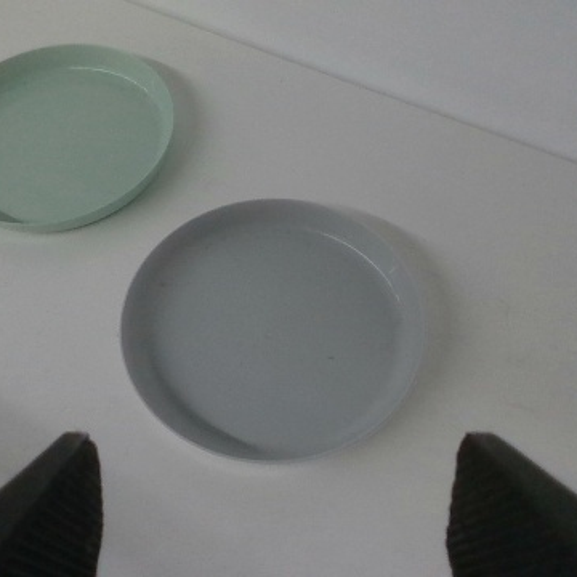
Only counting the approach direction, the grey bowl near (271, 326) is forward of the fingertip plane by 32cm.
